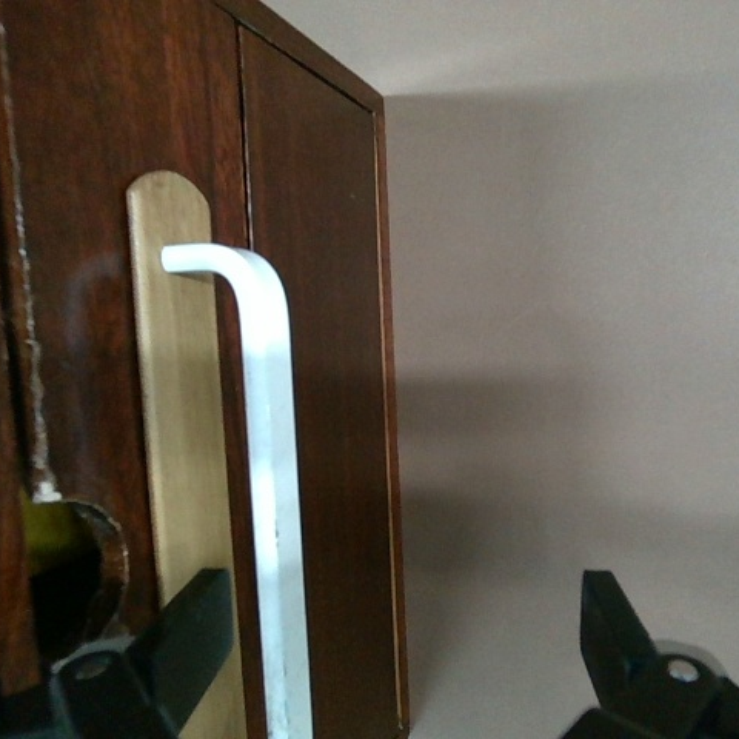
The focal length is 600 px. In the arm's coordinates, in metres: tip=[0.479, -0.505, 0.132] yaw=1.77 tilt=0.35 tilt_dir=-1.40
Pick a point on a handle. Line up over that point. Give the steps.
Handle: at (262, 307)
Going straight down, the gripper lands at: (521, 477)
Offset right in the image ≈ -0.033 m
Offset up in the image ≈ 0.081 m
Image right, in the arm's axes = (cos(yaw), sin(yaw)) = (cos(1.77), sin(1.77)) = (-0.198, 0.980)
Image up, in the arm's axes = (-sin(yaw), cos(yaw)) = (-0.980, -0.198)
Move = offset right × image right + offset up × image up = -0.033 × (-0.198, 0.980) + 0.081 × (-0.980, -0.198) = (-0.073, -0.048) m
New position = tip + move = (0.479, -0.505) + (-0.073, -0.048) = (0.406, -0.553) m
Length of the move = √((-0.073)² + (-0.048)²) = 0.087 m
Already lined up (within 0.02 m)? 0.087 ≥ 0.02, so no
